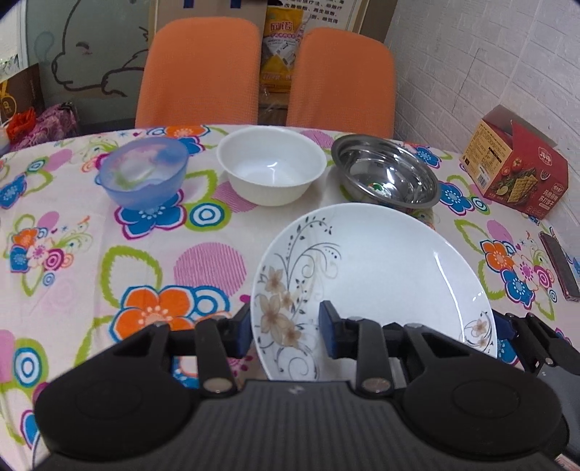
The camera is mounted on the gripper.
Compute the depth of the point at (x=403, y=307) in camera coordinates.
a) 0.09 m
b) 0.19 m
b) 0.19 m
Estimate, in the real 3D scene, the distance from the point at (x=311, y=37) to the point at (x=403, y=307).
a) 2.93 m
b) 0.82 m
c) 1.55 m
b) 0.82 m
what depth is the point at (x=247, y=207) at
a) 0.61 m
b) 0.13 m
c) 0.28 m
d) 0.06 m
c) 0.28 m
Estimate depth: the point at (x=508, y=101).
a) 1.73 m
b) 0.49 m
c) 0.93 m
b) 0.49 m
